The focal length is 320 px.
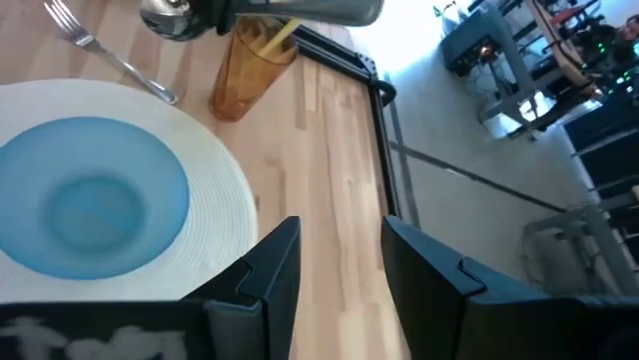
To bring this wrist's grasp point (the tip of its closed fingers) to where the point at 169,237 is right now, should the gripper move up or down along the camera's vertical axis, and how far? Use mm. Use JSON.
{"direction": "down", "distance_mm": 44}

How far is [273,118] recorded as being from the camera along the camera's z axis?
58.2 cm

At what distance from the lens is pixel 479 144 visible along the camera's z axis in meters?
2.981

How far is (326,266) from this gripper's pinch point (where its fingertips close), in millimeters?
423

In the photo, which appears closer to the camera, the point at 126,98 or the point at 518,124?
the point at 126,98

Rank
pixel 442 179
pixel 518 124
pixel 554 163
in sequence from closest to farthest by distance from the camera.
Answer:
pixel 442 179 → pixel 518 124 → pixel 554 163

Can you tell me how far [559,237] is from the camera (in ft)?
9.436

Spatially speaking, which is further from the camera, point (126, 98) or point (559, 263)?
point (559, 263)

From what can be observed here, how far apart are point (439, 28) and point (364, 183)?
3676mm

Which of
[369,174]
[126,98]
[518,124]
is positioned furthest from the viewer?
[518,124]

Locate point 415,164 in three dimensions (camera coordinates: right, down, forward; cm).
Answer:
(69.0, -9.4, 229.2)

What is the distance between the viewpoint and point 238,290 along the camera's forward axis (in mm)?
60

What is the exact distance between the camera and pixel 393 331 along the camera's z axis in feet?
1.750

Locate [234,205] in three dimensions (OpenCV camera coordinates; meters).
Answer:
(-0.121, 0.040, 0.468)

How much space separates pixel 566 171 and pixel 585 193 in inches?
15.49

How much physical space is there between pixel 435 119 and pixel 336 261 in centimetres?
247.7

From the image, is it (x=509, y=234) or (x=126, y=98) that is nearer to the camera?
(x=126, y=98)

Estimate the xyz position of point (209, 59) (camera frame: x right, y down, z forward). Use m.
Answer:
(-0.187, -0.203, 0.556)

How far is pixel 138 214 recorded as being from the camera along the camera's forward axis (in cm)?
39.3

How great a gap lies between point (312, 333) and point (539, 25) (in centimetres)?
352.2

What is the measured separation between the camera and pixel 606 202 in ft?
8.142

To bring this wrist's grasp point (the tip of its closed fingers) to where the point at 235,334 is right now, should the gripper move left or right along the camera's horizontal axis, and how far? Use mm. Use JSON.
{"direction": "left", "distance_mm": 22}

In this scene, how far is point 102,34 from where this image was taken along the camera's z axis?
46.6 cm

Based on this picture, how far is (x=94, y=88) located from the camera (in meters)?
0.425

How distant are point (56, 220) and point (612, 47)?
3906 mm

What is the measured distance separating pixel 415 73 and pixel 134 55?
2743 mm

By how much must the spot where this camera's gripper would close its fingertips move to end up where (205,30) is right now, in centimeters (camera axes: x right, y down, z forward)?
(-8.7, -11.8, 11.0)
